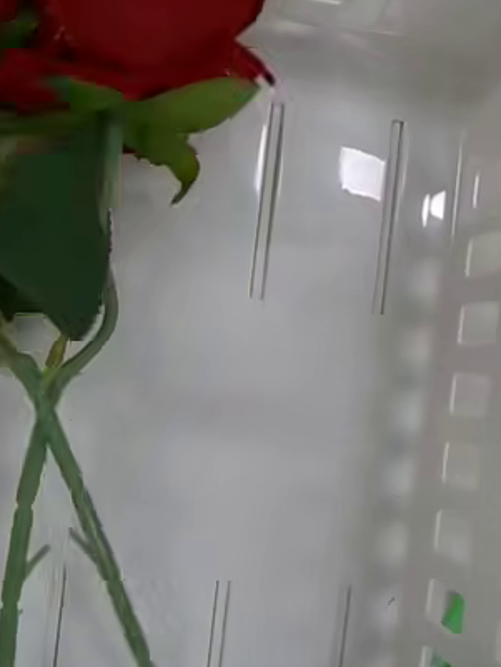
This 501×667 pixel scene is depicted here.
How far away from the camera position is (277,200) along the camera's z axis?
24.8cm

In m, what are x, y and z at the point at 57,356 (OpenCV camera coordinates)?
(-0.067, 0.008, 0.224)

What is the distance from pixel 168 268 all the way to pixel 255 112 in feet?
0.218

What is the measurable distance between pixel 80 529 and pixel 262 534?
0.219 feet

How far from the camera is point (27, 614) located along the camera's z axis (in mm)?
223

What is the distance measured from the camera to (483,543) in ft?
0.722

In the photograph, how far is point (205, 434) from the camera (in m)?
0.239

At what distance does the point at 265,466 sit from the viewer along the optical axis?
0.243 metres

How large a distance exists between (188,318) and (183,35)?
0.324 feet

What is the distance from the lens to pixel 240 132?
247 mm

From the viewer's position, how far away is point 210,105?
179mm

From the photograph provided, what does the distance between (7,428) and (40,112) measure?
0.362ft

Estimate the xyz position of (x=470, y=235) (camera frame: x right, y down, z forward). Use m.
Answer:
(0.079, -0.035, 0.247)

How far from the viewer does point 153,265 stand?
23.9 centimetres

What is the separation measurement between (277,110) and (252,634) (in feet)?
0.641

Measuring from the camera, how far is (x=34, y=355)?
8.88 inches

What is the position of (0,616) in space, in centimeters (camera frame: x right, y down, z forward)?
(-8.8, 10.0, 21.9)

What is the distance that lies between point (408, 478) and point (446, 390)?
0.036m
